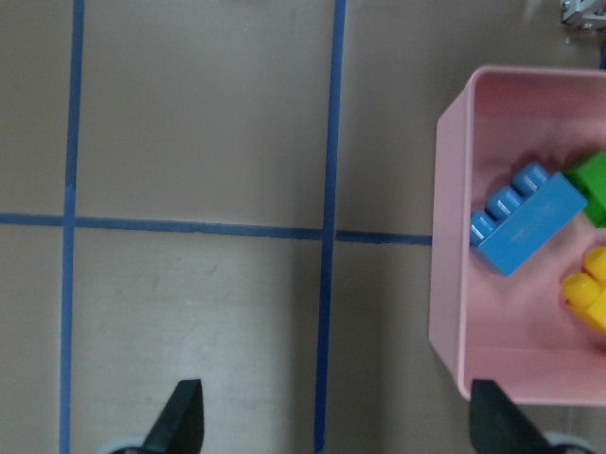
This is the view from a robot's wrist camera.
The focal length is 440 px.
[request] At a 10 cm opening, is the blue block located at <525, 215> narrow enough for the gripper fingers?
(A) Yes
(B) No
[reply] (A)
[request] How must the blue block located at <525, 215> translate in the camera frame (left/right, up/down, forward/back) to arrive where the green block located at <585, 175> is?
(A) 5.2 cm left, then 3.4 cm down, then 0.0 cm forward
(B) 5.2 cm left, then 3.4 cm up, then 0.0 cm forward
(C) 5.2 cm right, then 3.4 cm up, then 0.0 cm forward
(D) 5.2 cm right, then 3.4 cm down, then 0.0 cm forward
[reply] (C)
